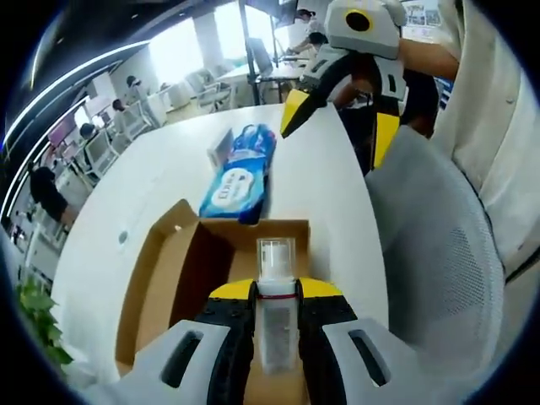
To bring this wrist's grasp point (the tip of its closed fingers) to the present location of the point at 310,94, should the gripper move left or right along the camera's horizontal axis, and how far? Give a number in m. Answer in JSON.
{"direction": "right", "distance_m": 0.035}

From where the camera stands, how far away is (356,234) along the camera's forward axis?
285mm

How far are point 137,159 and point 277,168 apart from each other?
682 mm

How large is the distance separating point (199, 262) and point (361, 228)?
0.890ft

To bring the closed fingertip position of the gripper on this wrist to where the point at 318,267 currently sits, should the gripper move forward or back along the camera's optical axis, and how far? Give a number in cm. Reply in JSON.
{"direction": "forward", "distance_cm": 13.4}

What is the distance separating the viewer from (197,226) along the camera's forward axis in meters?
0.23

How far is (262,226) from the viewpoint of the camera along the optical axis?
0.23m

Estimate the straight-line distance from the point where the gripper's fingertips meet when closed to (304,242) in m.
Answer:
0.13

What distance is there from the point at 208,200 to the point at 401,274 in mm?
379

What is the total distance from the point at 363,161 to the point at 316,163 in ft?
1.37

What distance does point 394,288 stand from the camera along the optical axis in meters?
0.23

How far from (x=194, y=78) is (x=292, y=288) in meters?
3.44

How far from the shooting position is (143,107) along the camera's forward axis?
7.435 feet

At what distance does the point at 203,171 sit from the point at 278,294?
1.411 feet

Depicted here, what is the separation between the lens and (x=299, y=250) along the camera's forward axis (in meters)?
0.27

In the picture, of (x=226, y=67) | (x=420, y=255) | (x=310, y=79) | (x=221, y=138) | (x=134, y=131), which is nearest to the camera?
(x=310, y=79)

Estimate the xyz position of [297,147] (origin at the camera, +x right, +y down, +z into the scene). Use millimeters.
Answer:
(57, -147, 472)

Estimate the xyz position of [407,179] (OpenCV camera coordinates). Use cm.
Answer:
(23.4, -3.8, 25.3)

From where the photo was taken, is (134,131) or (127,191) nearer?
(127,191)

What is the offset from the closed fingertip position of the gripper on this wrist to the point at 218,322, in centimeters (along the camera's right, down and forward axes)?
(-2.2, 0.1, -6.5)

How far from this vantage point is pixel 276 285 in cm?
10.8

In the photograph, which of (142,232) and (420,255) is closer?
(420,255)

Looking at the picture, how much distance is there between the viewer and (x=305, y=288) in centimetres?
9.4

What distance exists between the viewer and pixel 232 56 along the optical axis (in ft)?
10.69

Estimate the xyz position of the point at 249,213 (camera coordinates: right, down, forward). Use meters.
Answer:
(-0.045, 0.022, 0.293)

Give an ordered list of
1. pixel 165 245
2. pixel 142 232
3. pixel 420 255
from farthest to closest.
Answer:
pixel 142 232 > pixel 165 245 > pixel 420 255

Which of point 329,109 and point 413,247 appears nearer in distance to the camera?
point 413,247
